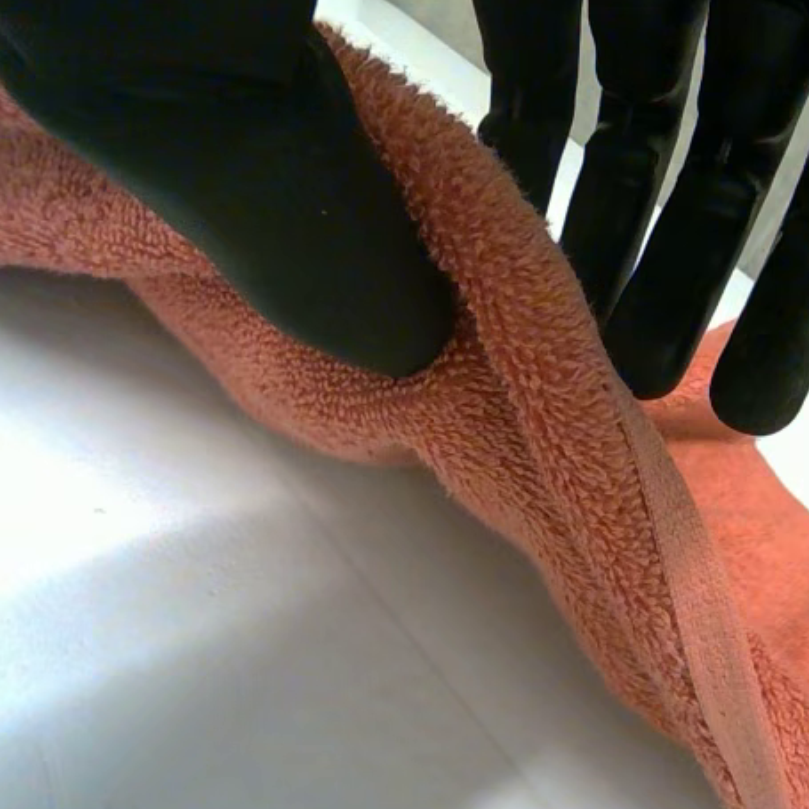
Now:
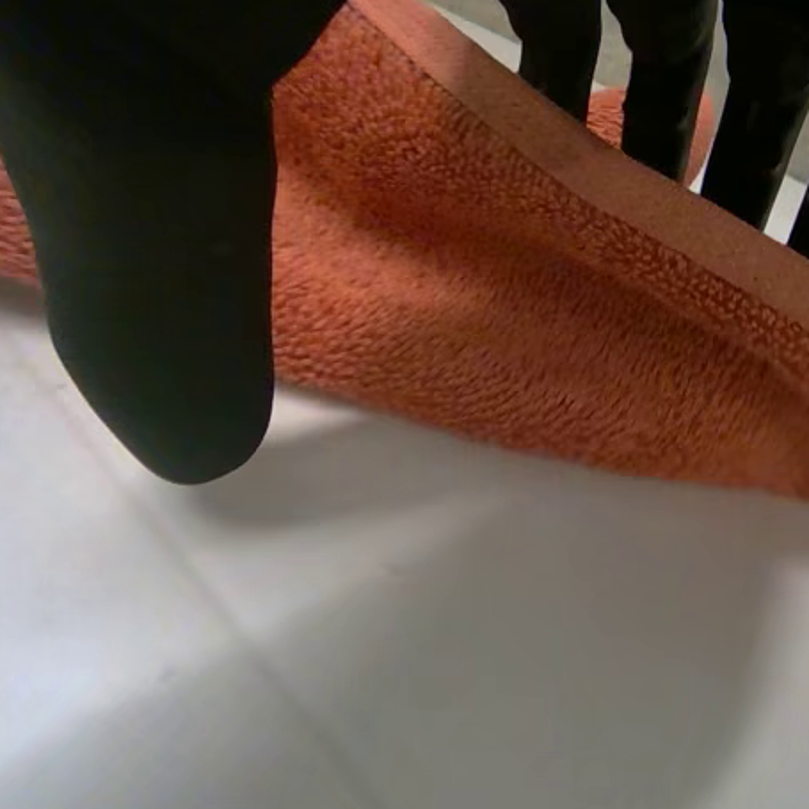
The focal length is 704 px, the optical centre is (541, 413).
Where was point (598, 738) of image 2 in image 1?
out of view
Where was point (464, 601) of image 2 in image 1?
[594, 763]
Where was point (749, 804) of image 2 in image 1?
out of view
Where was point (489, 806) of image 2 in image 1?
out of view
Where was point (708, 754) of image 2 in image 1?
out of view
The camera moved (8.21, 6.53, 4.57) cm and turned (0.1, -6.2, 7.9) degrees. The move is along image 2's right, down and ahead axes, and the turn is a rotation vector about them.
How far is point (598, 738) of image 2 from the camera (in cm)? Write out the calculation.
In image 1: out of view, so can't triangulate
Depth by eye ≈ 17.4 cm
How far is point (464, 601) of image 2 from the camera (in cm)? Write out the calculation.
In image 1: (594, 763)
Lens distortion: small
With the camera's turn undone = (594, 763) rotated by (-0.1, 6.2, -7.9) degrees = (720, 755)
Disparity in x = 720 - 464 = 256 px
Pixels from centre = 720 - 541 = 179 px
Depth = (focal length × move right - pixels from centre × move ahead) / disparity = (704 × 8.21 - 179 × 4.57) / 256 = (5779.84 - 818.03) / 256 = 4961.81 / 256 = 19.4 cm
